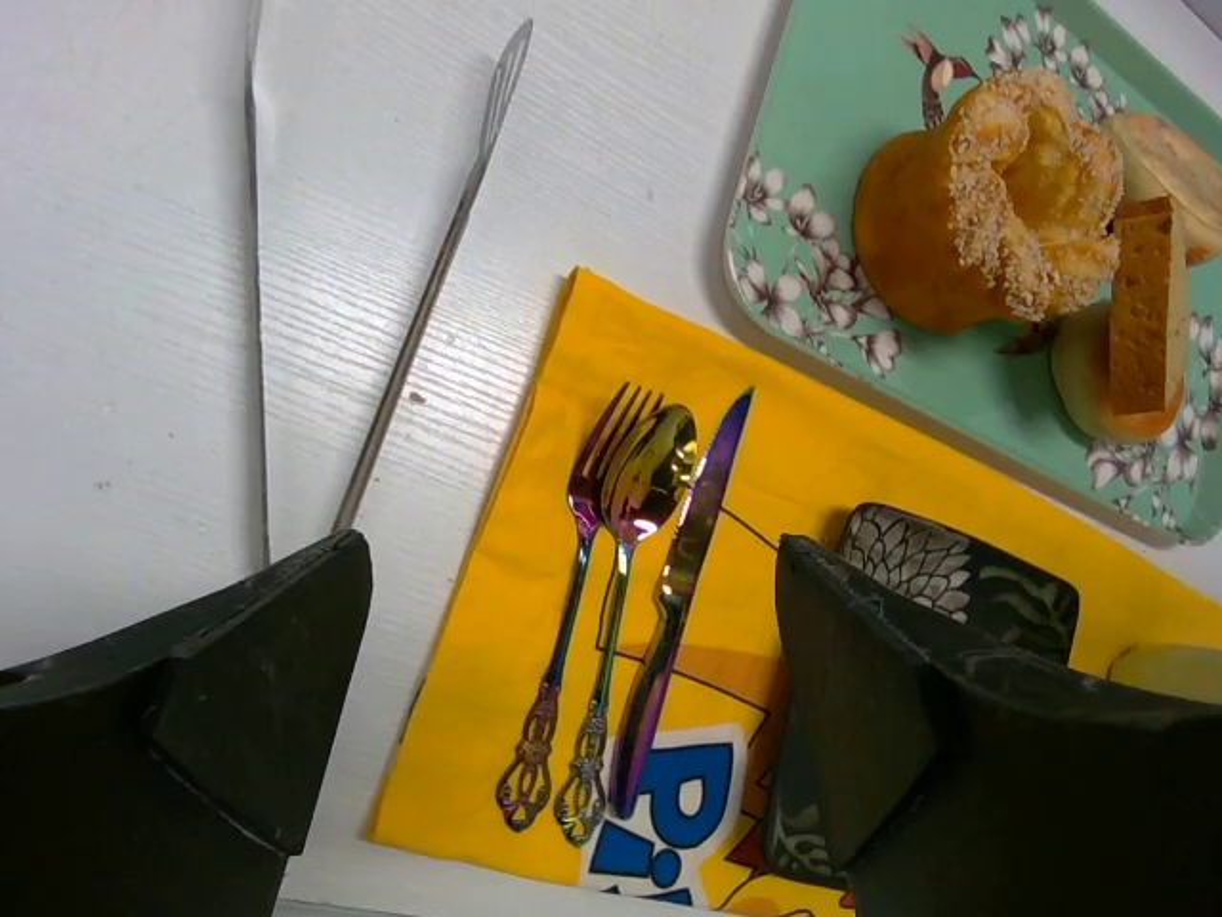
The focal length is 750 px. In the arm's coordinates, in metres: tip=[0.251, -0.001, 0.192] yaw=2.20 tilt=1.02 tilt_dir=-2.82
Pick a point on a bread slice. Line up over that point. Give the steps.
Bread slice: at (1152, 306)
Where the gripper would land: (396, 531)
Offset right in the image ≈ 0.355 m
Offset up in the image ≈ 0.111 m
Image right, in the arm's axes = (cos(yaw), sin(yaw)) = (cos(2.20), sin(2.20)) = (-0.589, 0.808)
Image up, in the arm's axes = (-sin(yaw), cos(yaw)) = (-0.808, -0.589)
Move = offset right × image right + offset up × image up = 0.355 × (-0.589, 0.808) + 0.111 × (-0.808, -0.589) = (-0.299, 0.221) m
Goal = tip + move = (0.251, -0.001) + (-0.299, 0.221) = (-0.048, 0.220) m
Distance to move = √((-0.299)² + 0.221²) = 0.372 m
Already lined up (within 0.02 m)? 0.372 ≥ 0.02, so no
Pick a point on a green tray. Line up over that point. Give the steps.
Green tray: at (846, 71)
Where the gripper would land: (396, 531)
Offset right in the image ≈ 0.237 m
Offset up in the image ≈ 0.251 m
Image right, in the arm's axes = (cos(yaw), sin(yaw)) = (cos(2.20), sin(2.20)) = (-0.589, 0.808)
Image up, in the arm's axes = (-sin(yaw), cos(yaw)) = (-0.808, -0.589)
Move = offset right × image right + offset up × image up = 0.237 × (-0.589, 0.808) + 0.251 × (-0.808, -0.589) = (-0.342, 0.044) m
Goal = tip + move = (0.251, -0.001) + (-0.342, 0.044) = (-0.091, 0.043) m
Distance to move = √((-0.342)² + 0.044²) = 0.345 m
Already lined up (within 0.02 m)? 0.345 ≥ 0.02, so no
